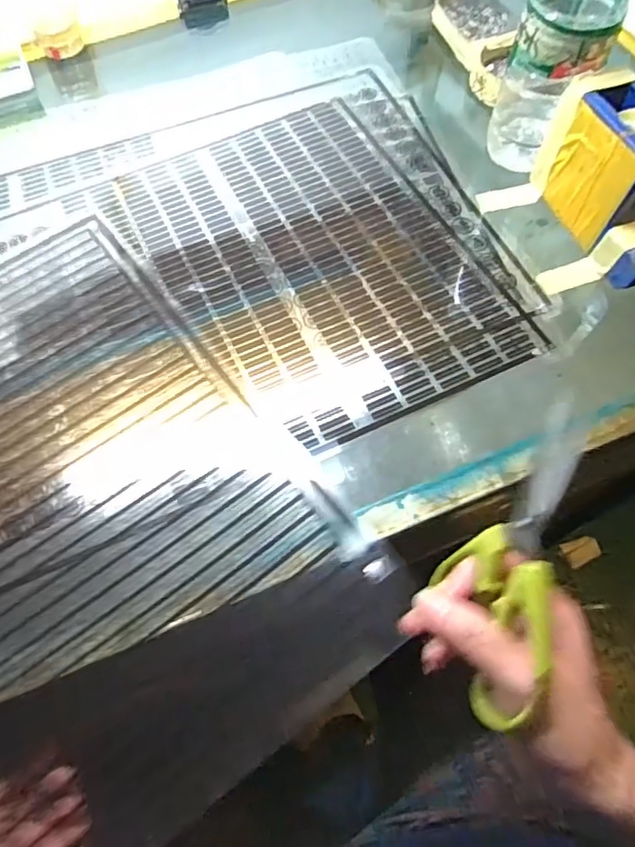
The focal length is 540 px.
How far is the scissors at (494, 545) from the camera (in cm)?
27.7
